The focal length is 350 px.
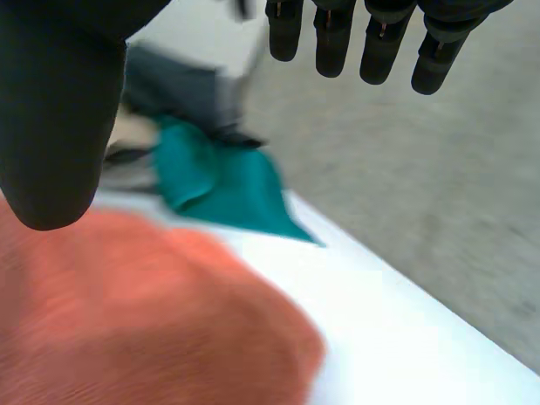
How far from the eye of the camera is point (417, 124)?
25.27 inches

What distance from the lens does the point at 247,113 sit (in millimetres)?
921

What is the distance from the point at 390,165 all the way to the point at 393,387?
450mm

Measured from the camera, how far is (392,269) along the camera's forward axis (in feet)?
2.100

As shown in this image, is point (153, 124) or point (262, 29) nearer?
point (153, 124)

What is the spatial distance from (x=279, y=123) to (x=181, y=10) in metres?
0.342

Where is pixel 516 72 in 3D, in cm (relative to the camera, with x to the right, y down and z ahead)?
(39.9, -21.1, 55.0)

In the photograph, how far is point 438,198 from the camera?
613 millimetres

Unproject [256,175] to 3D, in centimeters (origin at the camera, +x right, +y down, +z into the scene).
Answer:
(-2.5, -4.7, 61.0)

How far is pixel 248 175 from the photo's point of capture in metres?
0.600

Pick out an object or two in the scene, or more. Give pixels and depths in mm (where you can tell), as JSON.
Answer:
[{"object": "teal cloth", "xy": [222, 184], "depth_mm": 529}, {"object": "orange towel", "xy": [132, 315]}]

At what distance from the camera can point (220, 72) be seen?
52.0 centimetres

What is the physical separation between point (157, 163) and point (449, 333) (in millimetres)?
464

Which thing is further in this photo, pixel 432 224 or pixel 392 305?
pixel 432 224

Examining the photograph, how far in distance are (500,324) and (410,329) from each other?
22.1 centimetres

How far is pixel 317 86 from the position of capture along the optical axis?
0.786 m

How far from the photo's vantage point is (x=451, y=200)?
59.9 cm

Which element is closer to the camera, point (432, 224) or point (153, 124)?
point (153, 124)
